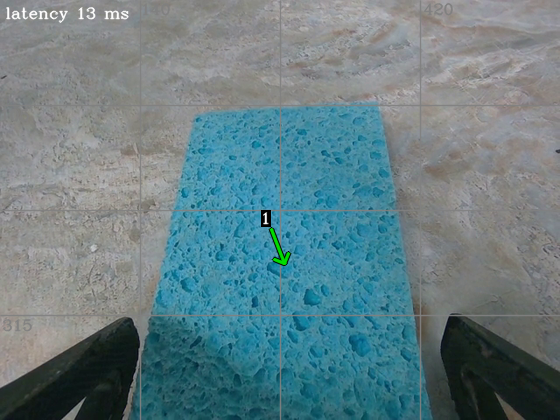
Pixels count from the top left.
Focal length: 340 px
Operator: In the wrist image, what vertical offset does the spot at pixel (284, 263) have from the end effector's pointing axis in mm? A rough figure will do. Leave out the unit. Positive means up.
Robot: 14
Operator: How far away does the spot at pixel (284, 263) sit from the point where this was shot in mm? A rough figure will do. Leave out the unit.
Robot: 102
